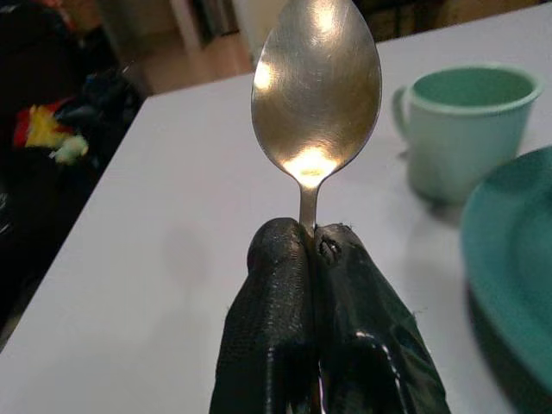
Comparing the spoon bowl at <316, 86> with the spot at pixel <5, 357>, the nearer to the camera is the spoon bowl at <316, 86>.
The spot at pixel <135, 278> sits 276 millimeters from the camera.
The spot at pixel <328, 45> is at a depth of 118 millimeters.
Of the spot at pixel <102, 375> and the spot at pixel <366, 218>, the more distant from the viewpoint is the spot at pixel <366, 218>.
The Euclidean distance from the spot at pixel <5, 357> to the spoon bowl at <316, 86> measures 281 millimeters.
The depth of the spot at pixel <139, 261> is 290 millimeters.
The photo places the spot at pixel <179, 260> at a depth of 282 millimeters.
